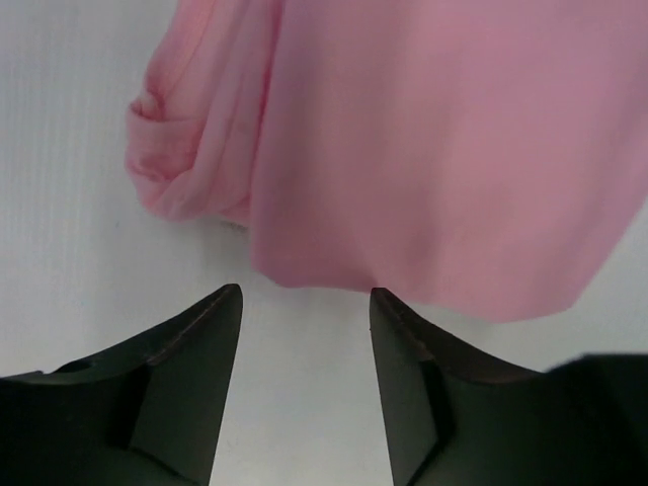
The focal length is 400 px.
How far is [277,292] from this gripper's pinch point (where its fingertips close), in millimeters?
49

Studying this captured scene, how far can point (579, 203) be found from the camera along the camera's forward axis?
0.576 ft

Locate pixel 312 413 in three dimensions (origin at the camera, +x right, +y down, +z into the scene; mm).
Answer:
(-4, 92, 222)

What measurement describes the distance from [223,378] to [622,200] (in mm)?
191

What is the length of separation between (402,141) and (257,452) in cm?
18.8

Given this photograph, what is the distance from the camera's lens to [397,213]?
163mm

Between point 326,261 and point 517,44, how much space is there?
0.375ft

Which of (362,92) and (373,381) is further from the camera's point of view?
(373,381)

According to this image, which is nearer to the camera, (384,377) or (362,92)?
(384,377)

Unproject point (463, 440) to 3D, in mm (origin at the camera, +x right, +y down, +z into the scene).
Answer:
(23, 30, 62)

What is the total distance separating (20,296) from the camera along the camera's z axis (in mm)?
185

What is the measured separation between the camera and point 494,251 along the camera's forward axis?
0.575 feet

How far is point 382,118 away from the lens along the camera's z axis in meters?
0.15

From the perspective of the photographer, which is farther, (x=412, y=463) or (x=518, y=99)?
(x=518, y=99)

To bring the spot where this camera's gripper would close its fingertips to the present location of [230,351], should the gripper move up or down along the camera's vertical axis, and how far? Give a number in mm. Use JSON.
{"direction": "down", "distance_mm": 19}

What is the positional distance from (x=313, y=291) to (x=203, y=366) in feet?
0.32

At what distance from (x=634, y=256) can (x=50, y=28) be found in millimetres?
290

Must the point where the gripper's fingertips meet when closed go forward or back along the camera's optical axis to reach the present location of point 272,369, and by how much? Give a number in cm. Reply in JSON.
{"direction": "forward", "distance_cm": 6.1}

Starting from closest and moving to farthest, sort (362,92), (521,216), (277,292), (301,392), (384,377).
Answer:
(384,377)
(362,92)
(521,216)
(277,292)
(301,392)

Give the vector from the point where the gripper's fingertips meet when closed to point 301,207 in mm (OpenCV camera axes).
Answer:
(-2, -33, 5)

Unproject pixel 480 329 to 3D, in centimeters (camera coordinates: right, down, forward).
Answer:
(8.7, 4.3, 21.3)

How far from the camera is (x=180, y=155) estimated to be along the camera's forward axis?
0.513 ft

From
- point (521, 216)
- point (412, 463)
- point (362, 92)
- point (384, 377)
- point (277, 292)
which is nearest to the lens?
point (412, 463)

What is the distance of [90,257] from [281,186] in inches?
3.96

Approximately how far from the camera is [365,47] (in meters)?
0.14

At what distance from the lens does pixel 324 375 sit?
0.21 metres

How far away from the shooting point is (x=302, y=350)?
20.8 centimetres
